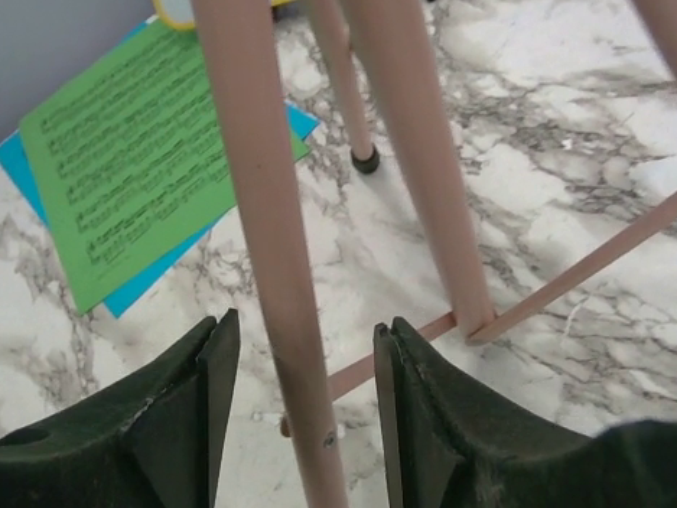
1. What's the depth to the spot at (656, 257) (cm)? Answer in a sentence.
It's about 29.9 centimeters away.
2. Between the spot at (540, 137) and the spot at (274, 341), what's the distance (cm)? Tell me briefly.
~28.7 centimeters
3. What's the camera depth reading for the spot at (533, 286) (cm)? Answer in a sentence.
That's 31.2 centimeters.
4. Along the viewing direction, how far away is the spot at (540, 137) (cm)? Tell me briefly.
36.2 centimeters, roughly.
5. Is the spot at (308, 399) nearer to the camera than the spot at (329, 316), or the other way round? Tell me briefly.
Looks like the spot at (308, 399).
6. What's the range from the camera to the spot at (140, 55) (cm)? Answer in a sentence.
It's roughly 56.5 centimeters from the lens.
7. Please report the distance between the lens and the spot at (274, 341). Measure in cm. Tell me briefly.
Roughly 13.2 centimeters from the viewpoint.
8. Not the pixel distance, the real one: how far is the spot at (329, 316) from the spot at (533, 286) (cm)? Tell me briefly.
11.8 centimeters
